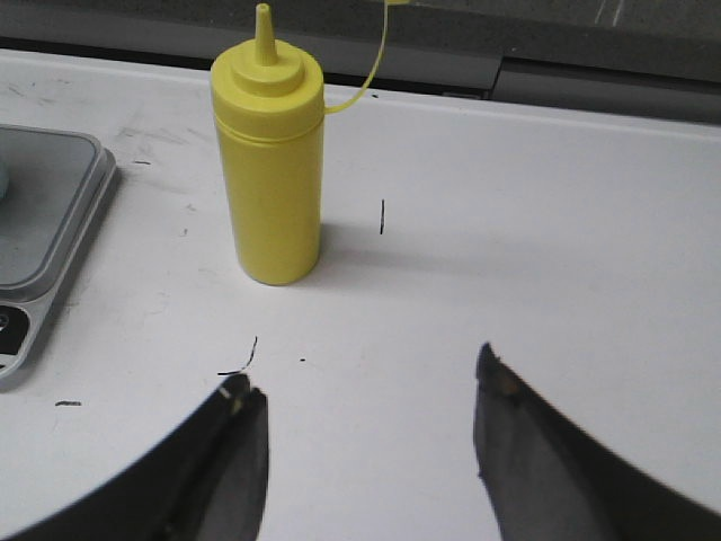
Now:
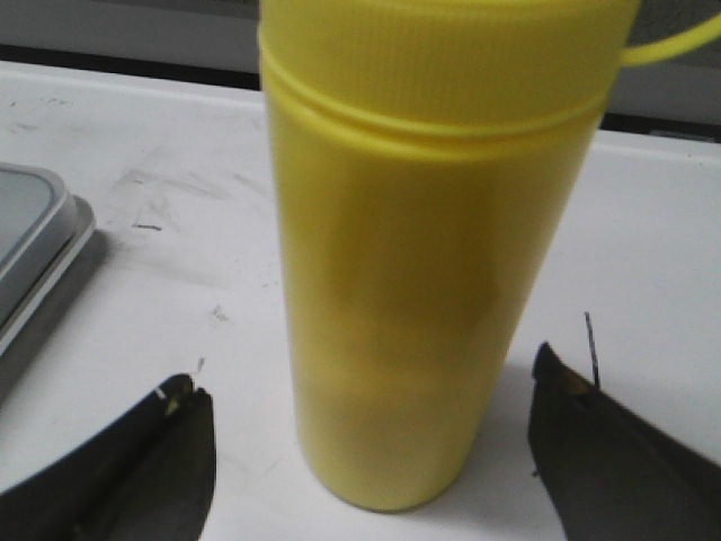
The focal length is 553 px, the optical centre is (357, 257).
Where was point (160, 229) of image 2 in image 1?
[149, 163]
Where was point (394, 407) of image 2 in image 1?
[273, 232]
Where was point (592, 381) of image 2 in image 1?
[379, 231]
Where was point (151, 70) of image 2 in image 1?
[120, 54]
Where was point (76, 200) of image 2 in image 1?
[105, 150]
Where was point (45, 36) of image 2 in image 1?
[44, 33]
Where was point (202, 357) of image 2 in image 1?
[185, 228]
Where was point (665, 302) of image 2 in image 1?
[424, 192]
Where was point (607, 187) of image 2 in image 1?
[408, 129]
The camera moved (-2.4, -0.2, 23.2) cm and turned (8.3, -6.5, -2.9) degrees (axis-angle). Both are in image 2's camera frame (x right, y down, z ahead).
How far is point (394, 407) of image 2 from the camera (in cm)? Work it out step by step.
Same point in image 1: (273, 232)
Lens distortion: small
With the camera's turn undone = (273, 232) rotated by (-8.3, 6.5, 2.9) degrees = (336, 310)
Shift in y = 310 − 407 = -97 px
Pixels from centre = 310 − 257 = 53 px
Depth = (focal length × move down − pixels from centre × move ahead) ÷ shift = (553 × (-0.2) − 53 × 23.2) ÷ (-97) = (-110.6 − 1229.6) ÷ (-97) = -1340.2 ÷ (-97) = 13.8 cm
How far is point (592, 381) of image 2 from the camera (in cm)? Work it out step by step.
Same point in image 1: (379, 231)
Lens distortion: small
With the camera's turn undone = (379, 231) rotated by (-8.3, 6.5, 2.9) degrees = (442, 314)
Shift in x = 442 − 592 = -150 px
Pixels from centre = 442 − 357 = 85 px
Depth = (focal length × move right − pixels from centre × move ahead) ÷ shift = (553 × (-2.4) − 85 × 23.2) ÷ (-150) = (-1327.2 − 1972) ÷ (-150) = -3299.2 ÷ (-150) = 22.0 cm
